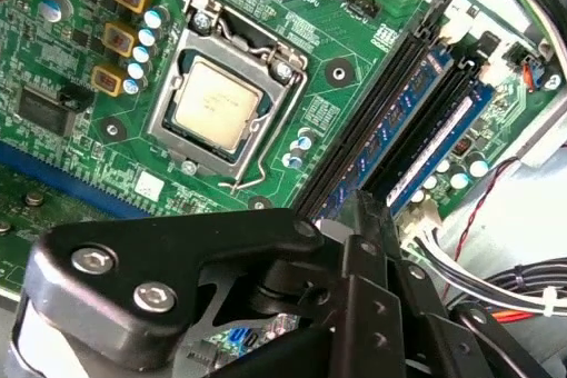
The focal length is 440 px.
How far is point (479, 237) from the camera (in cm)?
24.3
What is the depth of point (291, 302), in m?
0.117
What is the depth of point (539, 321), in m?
0.275
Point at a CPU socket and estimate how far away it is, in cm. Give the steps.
Pixel: (235, 82)
Endpoints: (193, 161), (254, 22)
Size in pixels = sqrt((254 - 193)**2 + (161 - 22)**2) = 152 px
Physical size ~ 6.5 cm
Depth = focal length * physical size / size in pixels = 440 * 6.5 / 152 = 18.8 cm
